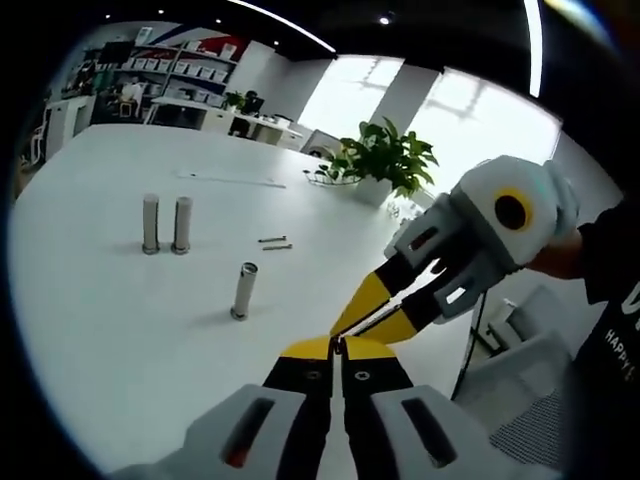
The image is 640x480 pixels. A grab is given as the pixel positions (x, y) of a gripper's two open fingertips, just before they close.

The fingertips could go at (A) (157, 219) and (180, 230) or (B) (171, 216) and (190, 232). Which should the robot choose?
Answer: B

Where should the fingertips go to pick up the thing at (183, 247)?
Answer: [[165, 222], [198, 225]]

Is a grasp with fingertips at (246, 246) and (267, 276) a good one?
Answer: No

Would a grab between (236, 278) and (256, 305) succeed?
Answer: Yes

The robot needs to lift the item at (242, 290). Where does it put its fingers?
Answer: [[224, 286], [262, 297]]

